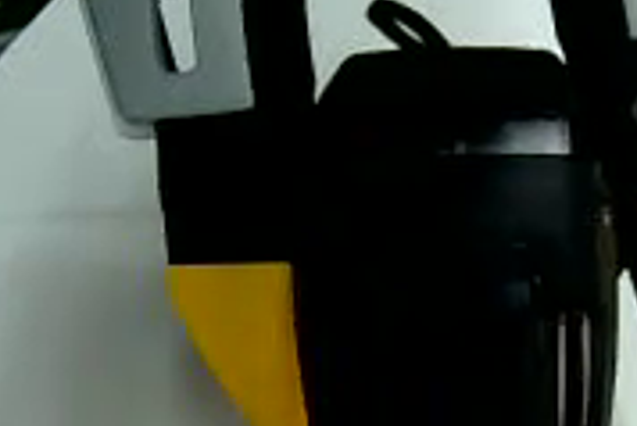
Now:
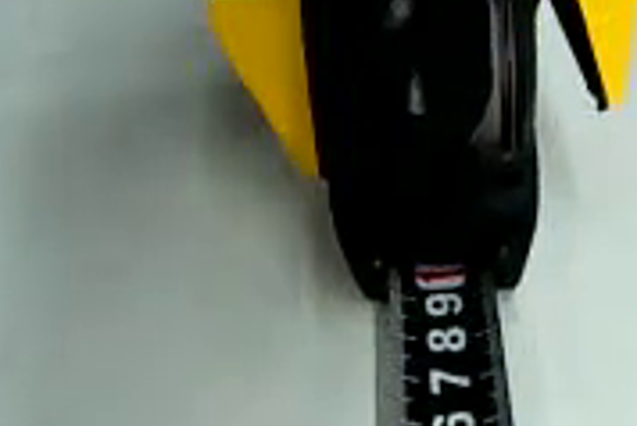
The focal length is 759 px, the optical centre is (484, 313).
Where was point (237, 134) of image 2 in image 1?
hidden
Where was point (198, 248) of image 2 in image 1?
out of view
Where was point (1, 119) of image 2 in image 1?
out of view
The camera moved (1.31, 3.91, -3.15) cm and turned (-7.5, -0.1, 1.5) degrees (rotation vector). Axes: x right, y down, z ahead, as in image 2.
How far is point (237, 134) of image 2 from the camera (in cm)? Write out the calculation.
In image 1: hidden, so can't triangulate
Depth by eye ≈ 21.5 cm
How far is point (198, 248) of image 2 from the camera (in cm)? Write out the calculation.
In image 1: out of view, so can't triangulate
Depth by eye ≈ 18.9 cm
